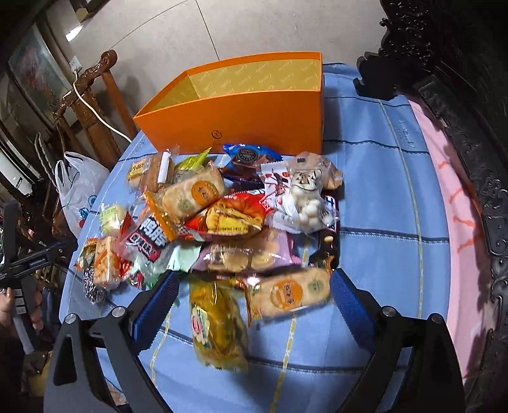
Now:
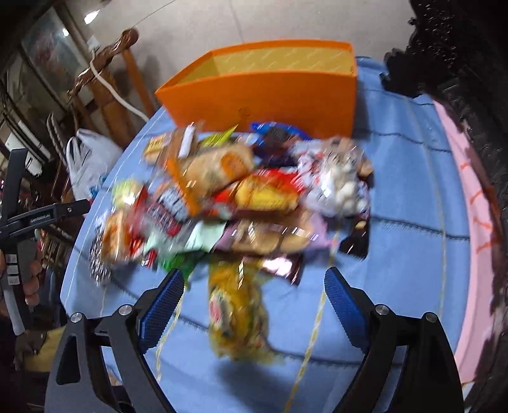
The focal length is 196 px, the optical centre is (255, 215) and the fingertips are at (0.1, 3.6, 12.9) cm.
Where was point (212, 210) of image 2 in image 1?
[187, 235]
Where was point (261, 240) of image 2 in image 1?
[231, 261]
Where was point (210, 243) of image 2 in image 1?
[188, 264]
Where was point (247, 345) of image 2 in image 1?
[227, 355]
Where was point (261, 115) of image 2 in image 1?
[233, 136]
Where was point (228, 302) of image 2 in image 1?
[205, 317]
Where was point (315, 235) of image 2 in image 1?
[281, 254]
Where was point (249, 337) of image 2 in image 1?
[229, 348]
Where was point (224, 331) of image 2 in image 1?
[205, 343]
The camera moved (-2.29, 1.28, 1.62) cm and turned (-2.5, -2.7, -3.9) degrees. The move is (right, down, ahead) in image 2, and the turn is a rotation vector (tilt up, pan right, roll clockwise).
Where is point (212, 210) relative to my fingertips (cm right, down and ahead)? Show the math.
Same point in image 1: (187, 235)
Lens distortion: too large to triangulate
Depth by eye ≈ 18.7 cm
Right of the camera = (x - centre x) × depth / focal length = (212 - 255) × 18.7 / 196 = -4.1 cm
Down from the camera = (y - centre y) × depth / focal length = (210 - 215) × 18.7 / 196 = -0.5 cm
Offset = (right, down, depth) - fingertips = (-4.1, -0.5, 18.7) - (0.1, 3.6, 12.9) = (-4.2, -4.1, 5.8) cm
Would the fingertips close on that exact spot? no
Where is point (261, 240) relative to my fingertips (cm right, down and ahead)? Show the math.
Same point in image 1: (231, 261)
Lens distortion: small
Without the rotation = (231, 261) rotated by (2.5, 2.7, 3.9) degrees = (238, 250)
Parallax in x = 238 - 261 = -23 px
Pixels from centre = 238 - 255 = -17 px
Depth = (focal length × move right - pixels from centre × move ahead) / parallax = (196 × (-2.29) - (-17) × 1.62) / (-23) = (-448.84 - (-27.54)) / (-23) = -421.3 / (-23) = 18.3 cm
Right of the camera = (x - centre x) × depth / focal length = (261 - 255) × 18.3 / 196 = 0.6 cm
Down from the camera = (y - centre y) × depth / focal length = (240 - 215) × 18.3 / 196 = 2.3 cm
Offset = (right, down, depth) - fingertips = (0.6, 2.3, 18.3) - (0.1, 3.6, 12.9) = (0.5, -1.3, 5.4) cm
Would the fingertips close on that exact spot? no
